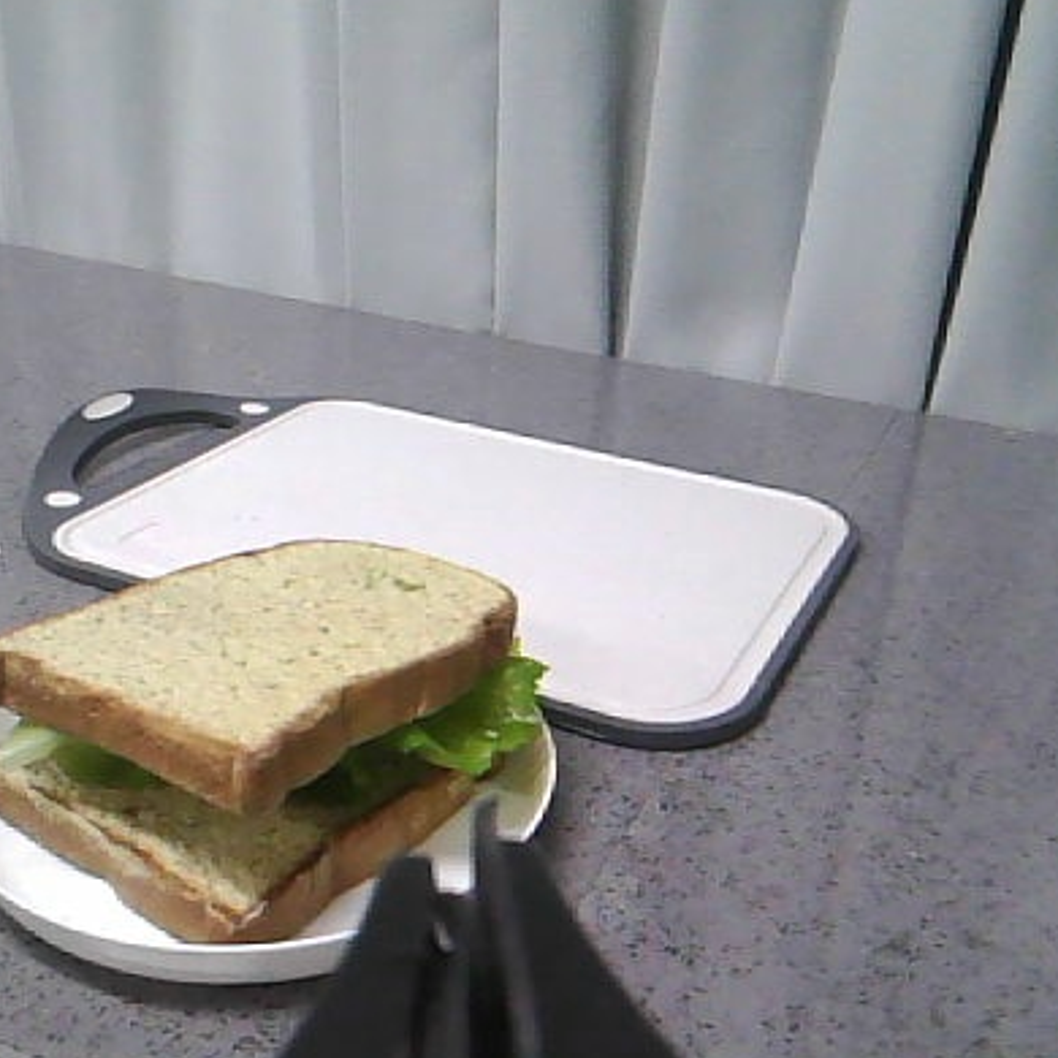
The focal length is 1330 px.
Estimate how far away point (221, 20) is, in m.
0.902
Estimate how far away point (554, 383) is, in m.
0.810
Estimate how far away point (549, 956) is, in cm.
9.2
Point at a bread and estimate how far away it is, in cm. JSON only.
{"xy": [240, 671], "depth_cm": 36.3}
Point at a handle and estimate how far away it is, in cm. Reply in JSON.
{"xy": [131, 413], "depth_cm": 68.0}
